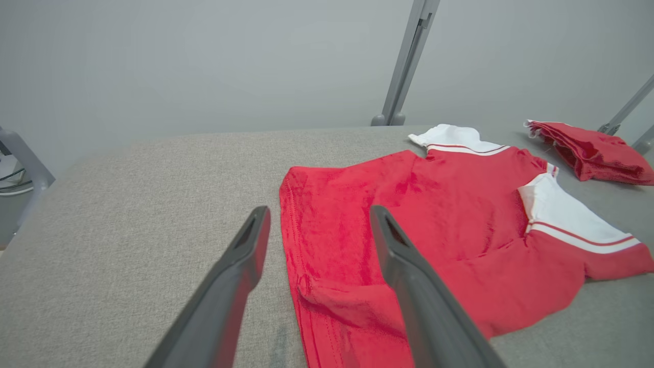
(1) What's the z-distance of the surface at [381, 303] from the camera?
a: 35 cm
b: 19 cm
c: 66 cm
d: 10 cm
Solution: b
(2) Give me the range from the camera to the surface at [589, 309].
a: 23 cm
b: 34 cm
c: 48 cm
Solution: a
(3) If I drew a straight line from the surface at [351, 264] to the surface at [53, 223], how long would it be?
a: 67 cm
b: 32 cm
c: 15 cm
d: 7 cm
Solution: b
